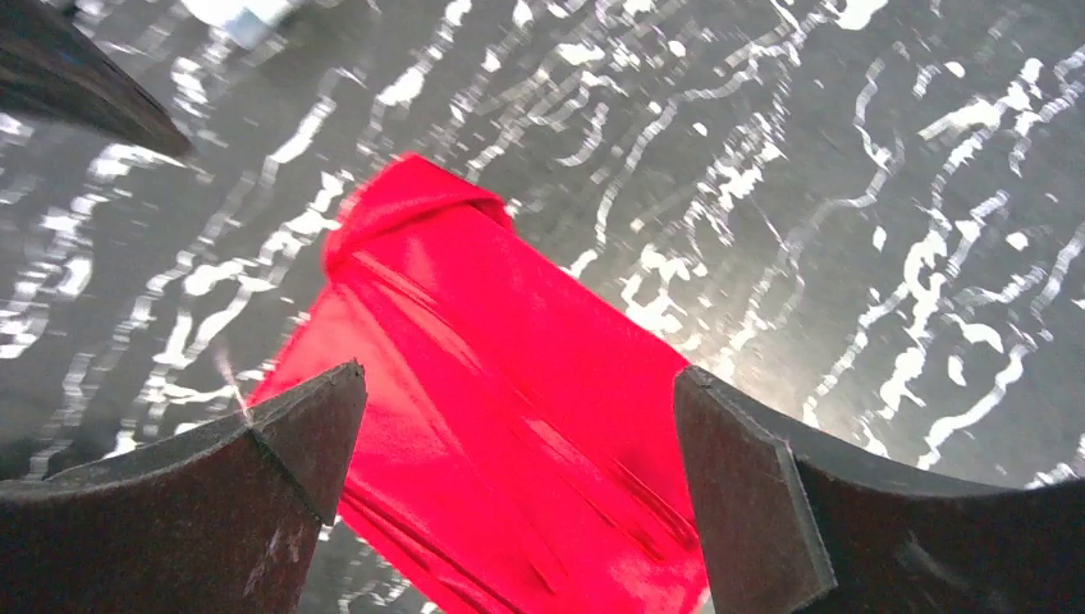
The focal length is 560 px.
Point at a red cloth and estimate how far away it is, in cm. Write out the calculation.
Position in the image: (517, 498)
Edges: (388, 558), (607, 306)
Span in the image = √((607 − 388)² + (558 − 306)²) = 334 px
True span ≈ 16.7 cm
Distance = focal length × true span / span in the image = 560 × 16.7 / 334 = 28.0 cm
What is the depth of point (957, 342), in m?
0.25
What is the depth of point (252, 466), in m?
0.09
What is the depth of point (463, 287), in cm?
28.5
